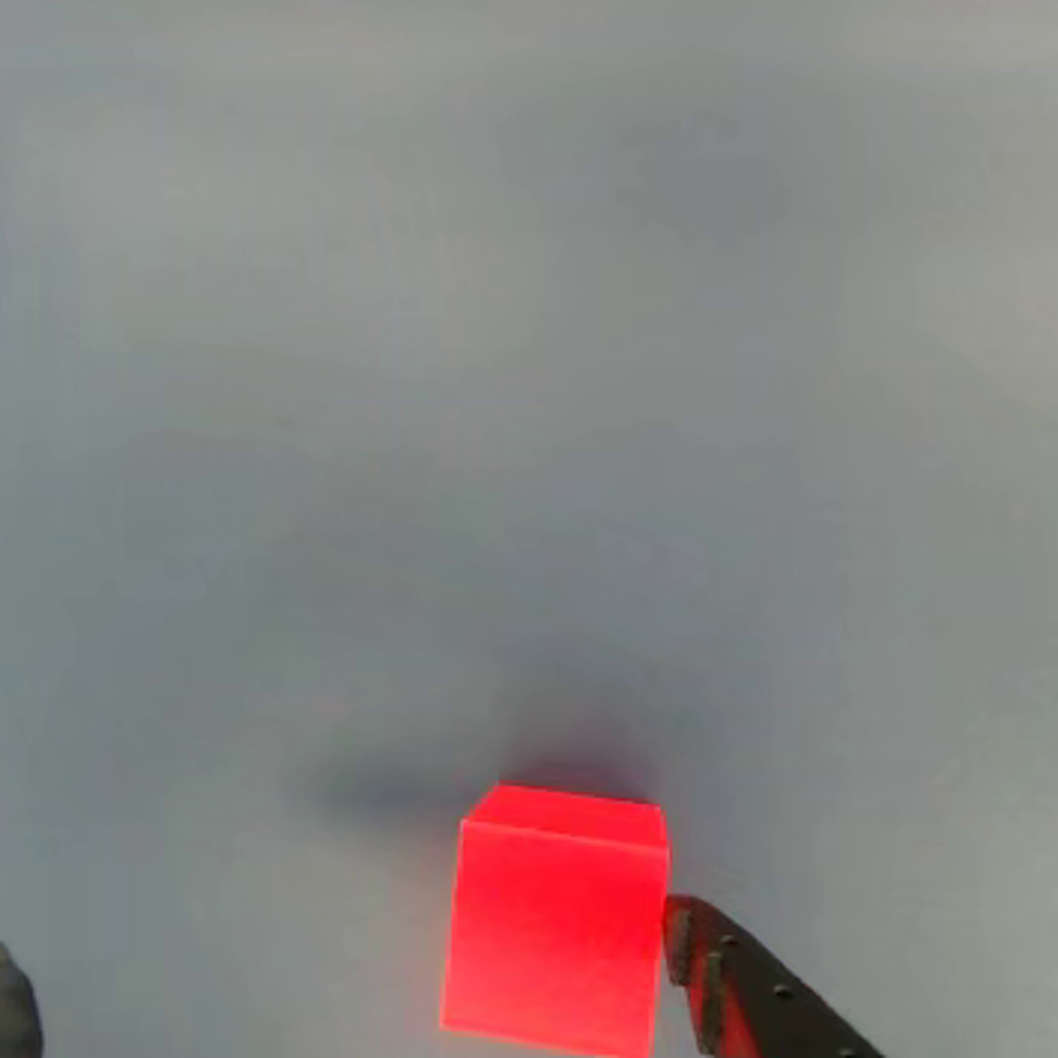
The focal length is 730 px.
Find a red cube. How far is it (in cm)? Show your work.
Location: (554, 927)
Opposite edges: (449, 911), (660, 935)
Span in pixels = √((660 - 449)² + (935 - 911)²) = 212 px
Physical span ≈ 3.2 cm
Distance from the camera = focal length · physical span / span in pixels = 730 · 3.2 / 212 = 11.0 cm
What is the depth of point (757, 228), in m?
0.146
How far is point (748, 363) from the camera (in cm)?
14.6
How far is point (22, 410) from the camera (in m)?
0.151
